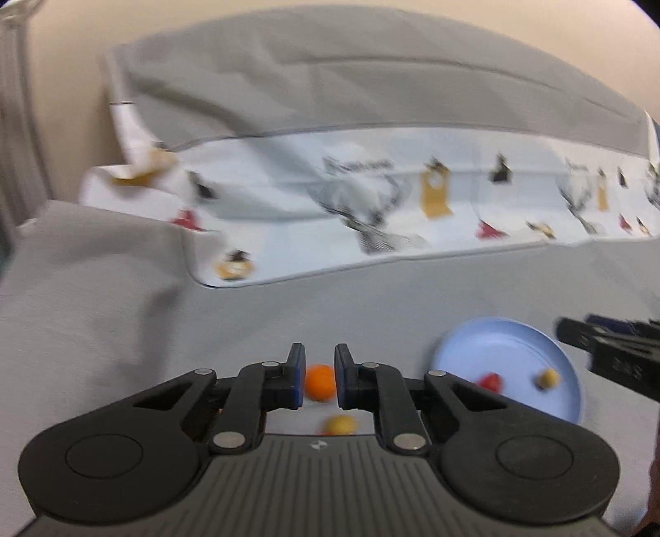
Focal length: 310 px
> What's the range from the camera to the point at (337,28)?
40.5 centimetres, roughly.
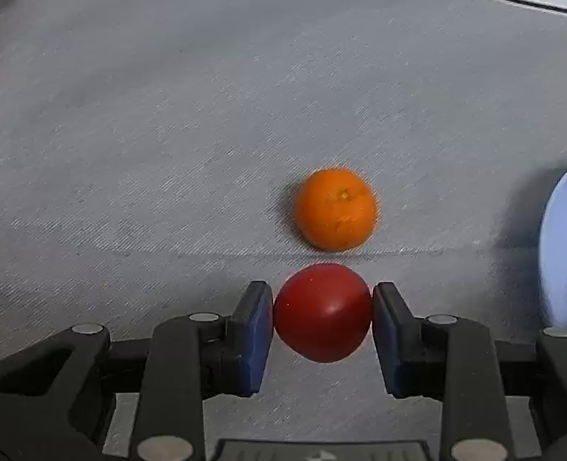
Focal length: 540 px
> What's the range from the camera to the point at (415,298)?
24.7 centimetres, roughly.
